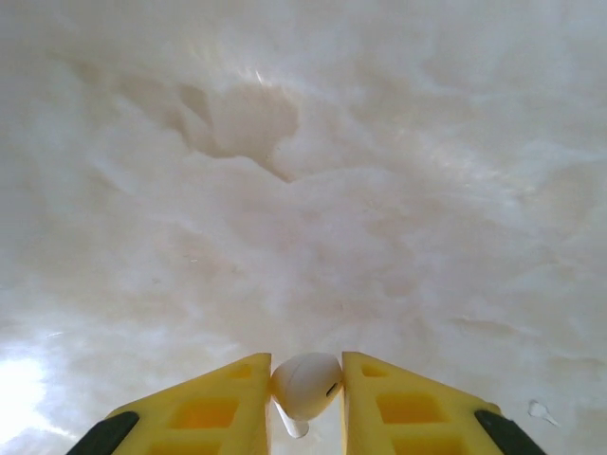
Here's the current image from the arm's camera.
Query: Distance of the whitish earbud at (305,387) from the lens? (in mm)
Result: The camera is 81 millimeters from the whitish earbud at (305,387).
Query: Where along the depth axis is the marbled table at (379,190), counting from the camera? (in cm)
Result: I'd say 12.4 centimeters.
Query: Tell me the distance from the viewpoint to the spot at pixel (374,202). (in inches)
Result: The camera is 4.9 inches from the spot at pixel (374,202).
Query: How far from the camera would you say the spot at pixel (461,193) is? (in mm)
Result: It's roughly 121 millimeters from the lens.
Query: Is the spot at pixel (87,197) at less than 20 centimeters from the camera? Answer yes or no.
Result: Yes
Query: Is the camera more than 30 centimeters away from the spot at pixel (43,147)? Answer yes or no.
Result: No
